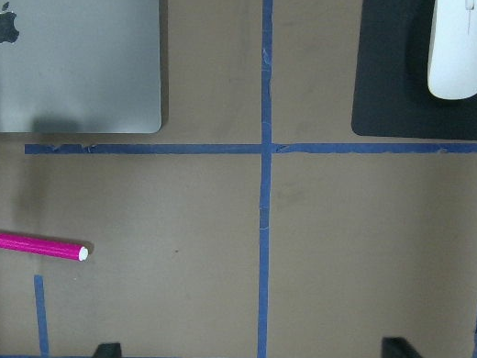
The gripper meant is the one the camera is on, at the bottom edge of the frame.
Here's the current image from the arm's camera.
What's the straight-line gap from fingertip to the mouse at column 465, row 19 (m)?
0.386 metres.
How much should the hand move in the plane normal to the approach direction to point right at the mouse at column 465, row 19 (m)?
Right by 0.216 metres; up by 0.194 metres.
